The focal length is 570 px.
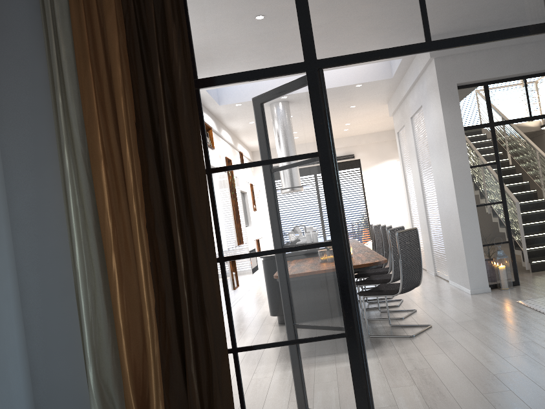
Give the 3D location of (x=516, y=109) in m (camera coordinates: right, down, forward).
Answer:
(3.20, -1.25, 7.43)

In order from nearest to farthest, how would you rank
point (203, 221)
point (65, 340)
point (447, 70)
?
point (203, 221)
point (65, 340)
point (447, 70)

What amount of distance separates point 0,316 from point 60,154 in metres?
0.88

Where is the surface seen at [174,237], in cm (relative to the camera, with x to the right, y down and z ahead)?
(-50, 17, 295)

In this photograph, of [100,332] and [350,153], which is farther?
[350,153]

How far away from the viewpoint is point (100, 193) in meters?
3.03

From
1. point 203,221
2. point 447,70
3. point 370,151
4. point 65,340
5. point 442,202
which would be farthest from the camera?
point 370,151

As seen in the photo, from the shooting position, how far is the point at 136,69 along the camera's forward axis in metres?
3.05

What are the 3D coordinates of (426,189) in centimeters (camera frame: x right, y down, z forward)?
(253, -25, 933)

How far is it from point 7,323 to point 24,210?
61cm

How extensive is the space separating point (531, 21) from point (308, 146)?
1439 millimetres

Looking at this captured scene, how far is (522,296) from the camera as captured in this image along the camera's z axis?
21.7 ft

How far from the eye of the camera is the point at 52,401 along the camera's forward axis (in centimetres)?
314

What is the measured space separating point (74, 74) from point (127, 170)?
624 millimetres

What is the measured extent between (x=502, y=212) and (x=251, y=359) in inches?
207

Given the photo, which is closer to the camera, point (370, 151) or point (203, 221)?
point (203, 221)

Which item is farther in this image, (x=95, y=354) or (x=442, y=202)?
(x=442, y=202)

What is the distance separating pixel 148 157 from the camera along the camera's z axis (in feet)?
9.93

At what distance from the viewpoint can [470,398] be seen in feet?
11.6

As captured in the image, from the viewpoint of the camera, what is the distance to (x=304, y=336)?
128 inches

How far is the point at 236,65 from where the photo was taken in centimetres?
333

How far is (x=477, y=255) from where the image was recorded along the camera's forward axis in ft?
23.8

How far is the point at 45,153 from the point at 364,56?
1.86 m
